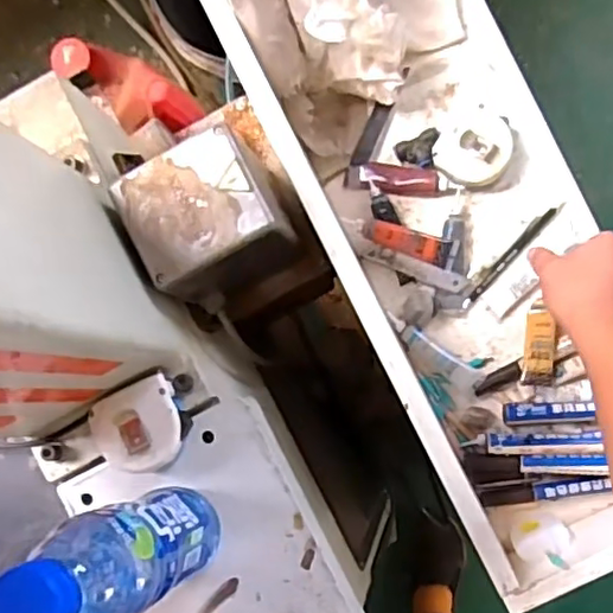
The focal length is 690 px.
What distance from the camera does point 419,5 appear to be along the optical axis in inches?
27.20

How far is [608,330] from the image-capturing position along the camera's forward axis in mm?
464

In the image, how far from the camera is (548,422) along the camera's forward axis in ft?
1.973

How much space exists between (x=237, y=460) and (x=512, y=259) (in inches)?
12.23

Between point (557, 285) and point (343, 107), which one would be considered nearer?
point (557, 285)

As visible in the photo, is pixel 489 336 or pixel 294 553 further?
pixel 489 336

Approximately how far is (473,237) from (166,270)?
292 mm

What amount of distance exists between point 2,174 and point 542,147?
45.5 cm

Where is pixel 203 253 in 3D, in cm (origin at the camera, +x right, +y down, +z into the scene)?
(-7.2, -3.5, 52.0)

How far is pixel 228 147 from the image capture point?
0.527 m

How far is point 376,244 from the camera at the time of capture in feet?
2.157

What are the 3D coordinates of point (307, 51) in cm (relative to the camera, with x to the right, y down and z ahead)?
(0.5, -21.6, 64.8)

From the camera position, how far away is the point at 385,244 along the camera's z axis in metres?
0.646

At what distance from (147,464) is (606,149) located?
3.170 ft

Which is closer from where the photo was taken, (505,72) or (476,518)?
(476,518)

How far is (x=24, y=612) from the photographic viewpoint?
338mm

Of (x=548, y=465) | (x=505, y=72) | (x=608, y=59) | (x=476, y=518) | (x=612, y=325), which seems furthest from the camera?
(x=608, y=59)

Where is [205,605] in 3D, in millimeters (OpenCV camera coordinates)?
(-79, 235, 526)

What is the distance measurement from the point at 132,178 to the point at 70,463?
0.224 metres

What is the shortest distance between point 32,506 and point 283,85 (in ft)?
1.315

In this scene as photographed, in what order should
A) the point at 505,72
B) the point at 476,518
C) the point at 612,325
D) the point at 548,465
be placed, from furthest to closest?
the point at 505,72 > the point at 548,465 > the point at 476,518 > the point at 612,325

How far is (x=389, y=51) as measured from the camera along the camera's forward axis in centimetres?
63.7

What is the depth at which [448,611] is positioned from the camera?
1.140m
